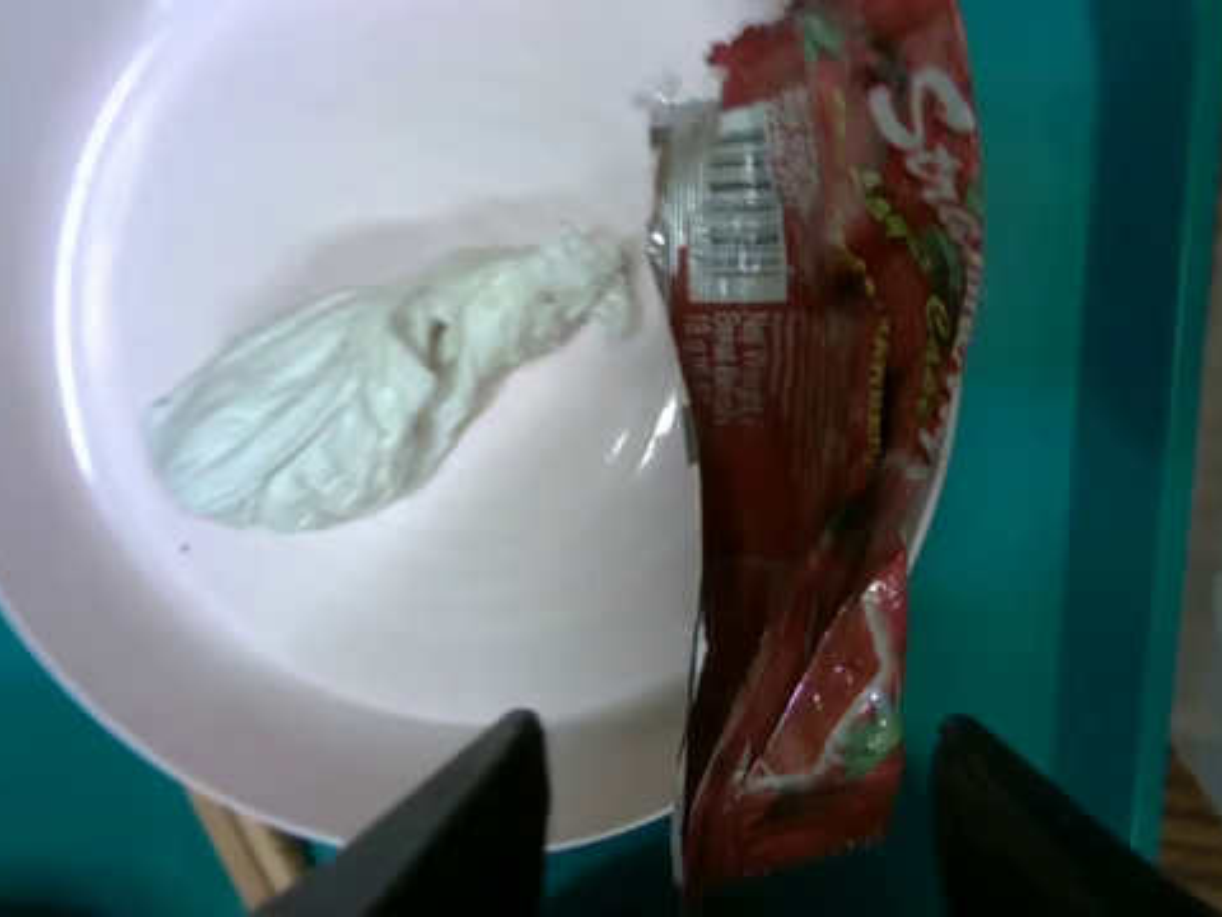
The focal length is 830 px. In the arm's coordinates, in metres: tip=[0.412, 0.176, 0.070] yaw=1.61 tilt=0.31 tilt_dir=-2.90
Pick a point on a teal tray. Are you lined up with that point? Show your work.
Teal tray: pixel (1052, 564)
Where the gripper would land: (760, 586)
Error right in the image ≈ 0.057 m
Error up in the image ≈ 0.005 m
Image right, in the arm's axes = (cos(yaw), sin(yaw)) = (cos(1.61), sin(1.61)) = (-0.039, 0.999)
Image up, in the arm's axes = (-sin(yaw), cos(yaw)) = (-0.999, -0.039)
Move = error right × image right + error up × image up = 0.057 × (-0.039, 0.999) + 0.005 × (-0.999, -0.039) = (-0.007, 0.057) m
Goal = tip + move = (0.412, 0.176) + (-0.007, 0.057) = (0.405, 0.233) m
Distance to move = √((-0.007)² + 0.057²) = 0.057 m
Lined up (within 0.02 m)? 0.057 ≥ 0.02, so no
